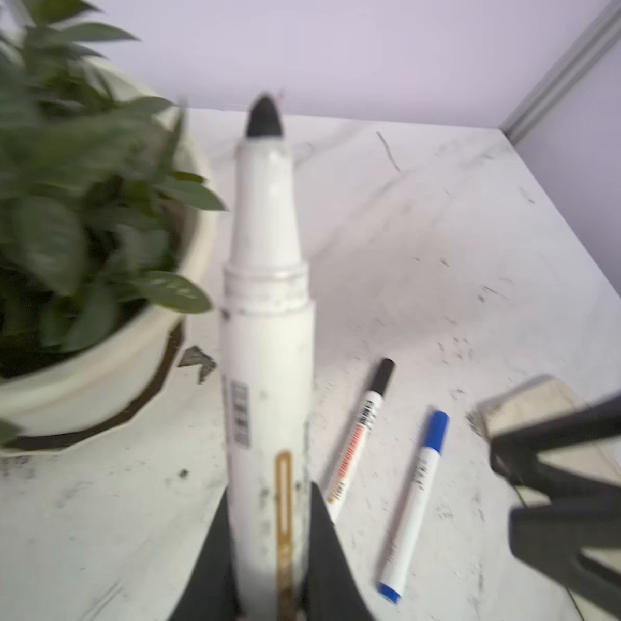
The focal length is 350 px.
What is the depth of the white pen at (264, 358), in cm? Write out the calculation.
Actual size ≈ 1.3 cm
Edges: (222, 358), (314, 358)
Size in pixels = 314 − 222 = 92 px
Distance = focal length × actual size / size in pixels = 350 × 1.3 / 92 = 4.9 cm
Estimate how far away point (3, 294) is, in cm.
10.8
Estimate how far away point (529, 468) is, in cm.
13.1
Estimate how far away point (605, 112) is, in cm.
51.0
